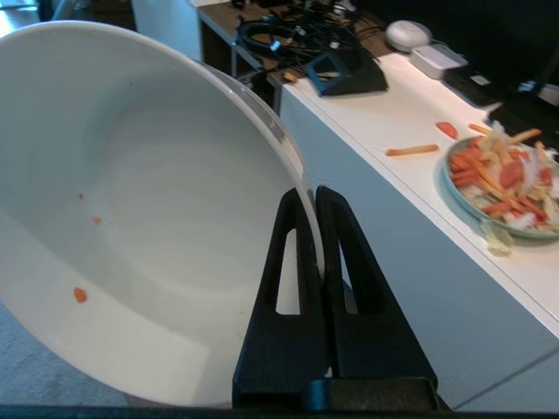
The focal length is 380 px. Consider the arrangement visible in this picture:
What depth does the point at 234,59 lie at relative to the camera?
2.674 feet

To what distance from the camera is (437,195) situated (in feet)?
1.738

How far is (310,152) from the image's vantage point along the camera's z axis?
699 mm

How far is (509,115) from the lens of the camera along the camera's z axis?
0.645 meters

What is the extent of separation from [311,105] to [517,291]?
0.424 meters

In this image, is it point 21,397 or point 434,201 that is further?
point 21,397

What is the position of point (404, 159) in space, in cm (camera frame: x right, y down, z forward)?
(19.3, -7.7, 57.7)

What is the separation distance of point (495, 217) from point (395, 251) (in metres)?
0.160

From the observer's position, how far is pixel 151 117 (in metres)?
0.147

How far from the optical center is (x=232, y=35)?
82.0cm

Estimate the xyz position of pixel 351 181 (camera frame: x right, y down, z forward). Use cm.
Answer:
(12.1, -4.7, 62.7)

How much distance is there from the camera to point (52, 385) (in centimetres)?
70.7

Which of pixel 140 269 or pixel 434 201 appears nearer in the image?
pixel 140 269

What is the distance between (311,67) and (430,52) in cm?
27.1

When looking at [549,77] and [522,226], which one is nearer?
[522,226]

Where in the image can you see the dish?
[101, 198]

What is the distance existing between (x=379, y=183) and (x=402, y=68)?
0.333 meters

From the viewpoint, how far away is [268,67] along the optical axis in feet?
2.378
